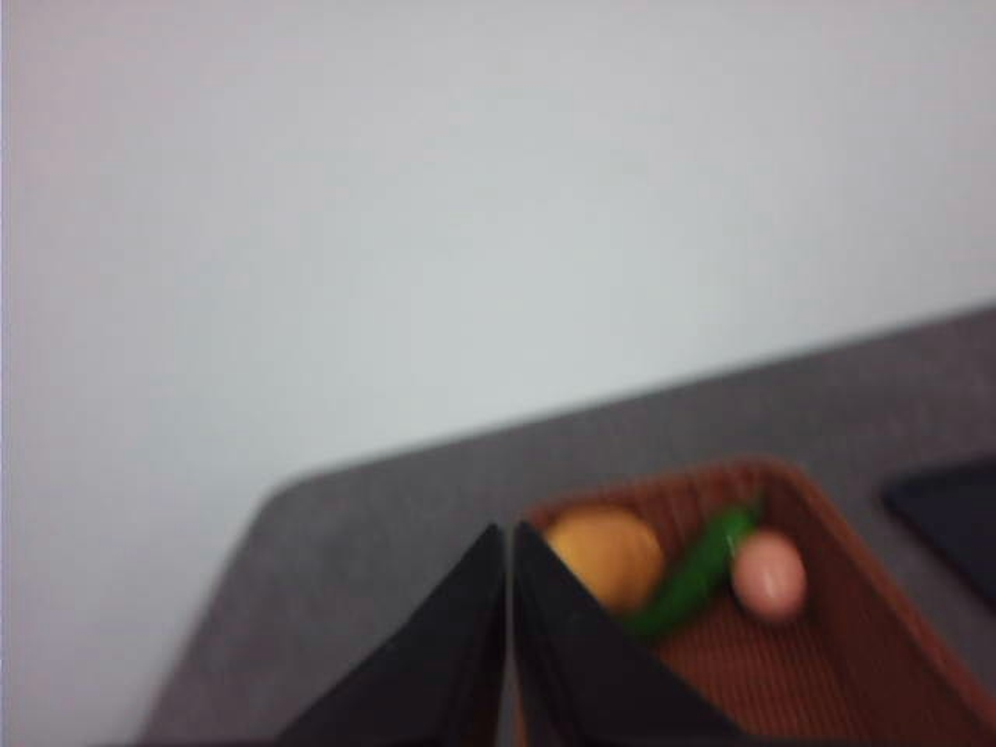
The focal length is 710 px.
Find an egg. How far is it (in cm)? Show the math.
Pixel: (769, 571)
Edge pixels: (768, 531), (768, 623)
Size in the image = 623 - 531 = 92 px
Actual size ≈ 5.3 cm
Depth = focal length · actual size / size in the image = 710 · 5.3 / 92 = 40.9 cm
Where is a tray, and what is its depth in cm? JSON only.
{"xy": [859, 669], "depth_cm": 35.8}
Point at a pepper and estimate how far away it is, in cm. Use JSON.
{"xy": [687, 590], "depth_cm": 43.0}
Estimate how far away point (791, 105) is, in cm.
69.5
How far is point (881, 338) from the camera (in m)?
0.768
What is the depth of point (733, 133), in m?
0.699
